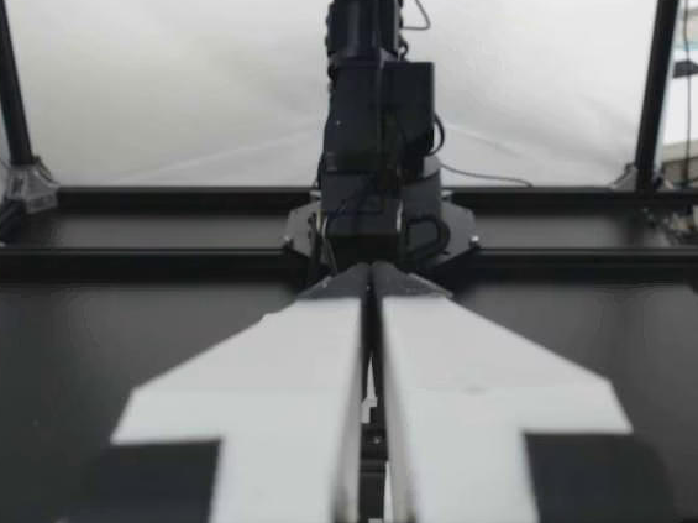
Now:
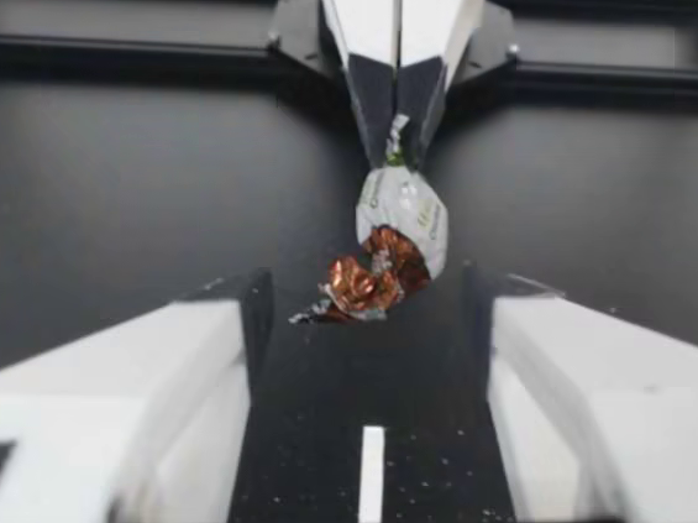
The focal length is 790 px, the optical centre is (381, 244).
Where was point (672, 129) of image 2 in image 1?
[605, 294]
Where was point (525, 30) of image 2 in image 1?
[486, 225]
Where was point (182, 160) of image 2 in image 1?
[219, 336]
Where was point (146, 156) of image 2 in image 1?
[191, 334]
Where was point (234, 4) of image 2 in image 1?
[253, 216]
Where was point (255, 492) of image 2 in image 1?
out of view
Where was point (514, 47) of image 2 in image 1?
[476, 238]
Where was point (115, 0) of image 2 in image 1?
[158, 218]
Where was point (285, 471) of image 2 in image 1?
out of view
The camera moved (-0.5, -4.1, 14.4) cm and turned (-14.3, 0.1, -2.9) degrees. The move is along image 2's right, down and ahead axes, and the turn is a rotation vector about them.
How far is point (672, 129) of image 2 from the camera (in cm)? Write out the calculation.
In image 1: (605, 294)
Lens distortion: small
Corrected for the turn = (605, 294) rotated by (14.3, -0.1, 2.9) degrees = (609, 107)
Disparity in x = 609 - 672 = -63 px
Pixels from centre = 609 - 381 = 228 px
Depth = (focal length * move right - pixels from centre * move ahead) / disparity = (790 * (-0.5) - 228 * 14.4) / (-63) = (-395 - 3283.2) / (-63) = -3678.2 / (-63) = 58.4 cm
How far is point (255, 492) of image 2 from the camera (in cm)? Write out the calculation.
In image 1: out of view, so can't triangulate
Depth: about 33.8 cm
